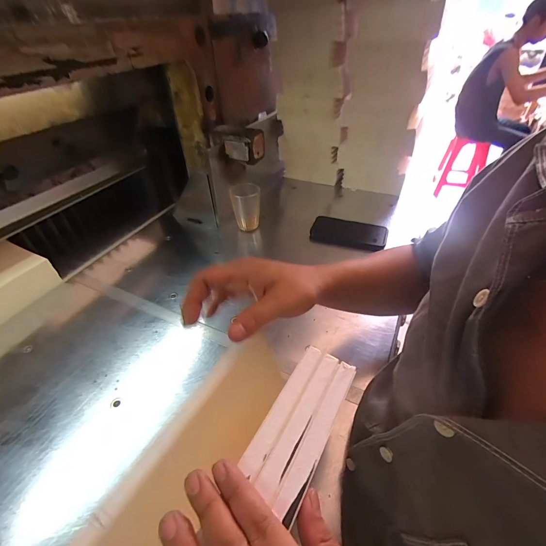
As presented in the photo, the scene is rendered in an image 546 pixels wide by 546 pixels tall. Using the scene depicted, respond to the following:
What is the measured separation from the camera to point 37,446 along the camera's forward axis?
355 mm

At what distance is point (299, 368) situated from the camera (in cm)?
27.0

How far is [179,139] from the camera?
2.159 feet

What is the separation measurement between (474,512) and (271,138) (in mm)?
821

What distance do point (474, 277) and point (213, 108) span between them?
0.606 m

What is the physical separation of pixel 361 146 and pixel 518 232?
0.639 meters

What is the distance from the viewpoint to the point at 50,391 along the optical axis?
15.95 inches

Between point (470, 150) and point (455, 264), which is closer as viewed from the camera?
point (455, 264)

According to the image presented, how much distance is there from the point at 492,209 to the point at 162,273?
0.621 meters

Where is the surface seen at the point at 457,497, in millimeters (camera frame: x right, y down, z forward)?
(101, 122, 160)

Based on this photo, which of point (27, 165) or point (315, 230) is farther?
point (315, 230)

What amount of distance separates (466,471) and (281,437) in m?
0.120

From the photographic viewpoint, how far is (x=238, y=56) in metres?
0.635

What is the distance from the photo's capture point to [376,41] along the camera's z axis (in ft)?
1.962

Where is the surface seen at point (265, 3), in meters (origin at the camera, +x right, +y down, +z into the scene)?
(-0.016, -0.594, 0.647)

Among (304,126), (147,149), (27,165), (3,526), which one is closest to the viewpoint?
(3,526)

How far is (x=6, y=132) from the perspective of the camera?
38.4 cm

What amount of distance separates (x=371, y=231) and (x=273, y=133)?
0.389m

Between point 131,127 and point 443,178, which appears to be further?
point 443,178

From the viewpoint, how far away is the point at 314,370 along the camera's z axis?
0.880ft

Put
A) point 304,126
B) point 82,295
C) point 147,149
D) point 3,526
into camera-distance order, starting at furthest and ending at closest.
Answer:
point 304,126 → point 147,149 → point 82,295 → point 3,526

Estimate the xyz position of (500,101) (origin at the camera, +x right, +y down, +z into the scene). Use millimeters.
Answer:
(1308, -985, 1684)

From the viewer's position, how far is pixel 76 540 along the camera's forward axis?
18.8cm
